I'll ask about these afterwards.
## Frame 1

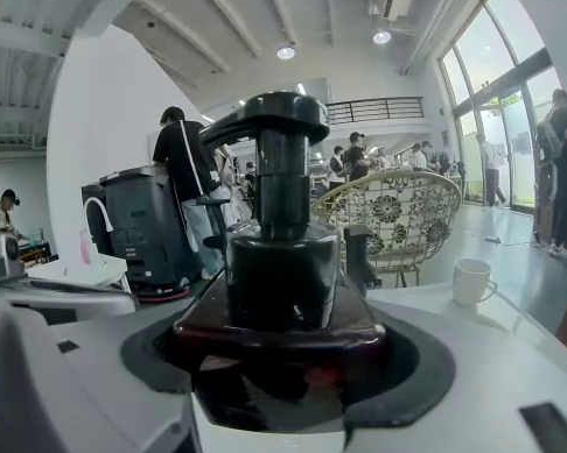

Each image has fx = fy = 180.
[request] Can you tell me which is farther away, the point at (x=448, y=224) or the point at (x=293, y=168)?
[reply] the point at (x=448, y=224)
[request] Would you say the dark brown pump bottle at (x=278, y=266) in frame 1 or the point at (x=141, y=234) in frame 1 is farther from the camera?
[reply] the point at (x=141, y=234) in frame 1
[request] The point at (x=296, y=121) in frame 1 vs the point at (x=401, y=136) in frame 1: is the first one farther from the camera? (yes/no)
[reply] no
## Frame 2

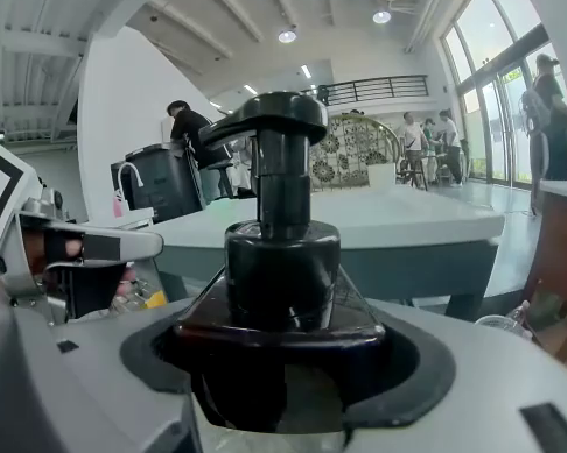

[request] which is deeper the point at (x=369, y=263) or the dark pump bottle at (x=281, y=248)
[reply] the point at (x=369, y=263)
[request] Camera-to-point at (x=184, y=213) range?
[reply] 148.0 centimeters
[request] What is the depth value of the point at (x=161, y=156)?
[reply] 130.3 centimeters
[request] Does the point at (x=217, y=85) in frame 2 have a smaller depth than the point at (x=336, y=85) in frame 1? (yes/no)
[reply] no
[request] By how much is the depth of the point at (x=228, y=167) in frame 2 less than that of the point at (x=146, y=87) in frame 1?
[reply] 59.0 centimeters
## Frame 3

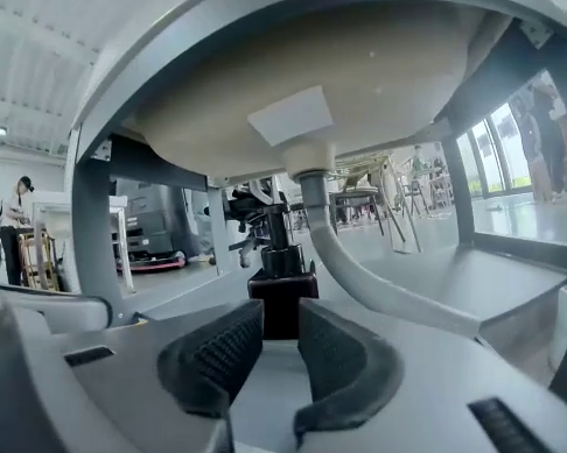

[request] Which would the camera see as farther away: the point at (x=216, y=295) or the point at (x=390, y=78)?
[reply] the point at (x=216, y=295)
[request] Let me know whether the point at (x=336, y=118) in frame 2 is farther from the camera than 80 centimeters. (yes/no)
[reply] no
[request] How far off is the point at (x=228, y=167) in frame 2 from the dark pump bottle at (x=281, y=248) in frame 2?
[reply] 137.8 centimeters
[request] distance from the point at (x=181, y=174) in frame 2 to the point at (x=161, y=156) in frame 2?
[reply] 23.9 centimeters
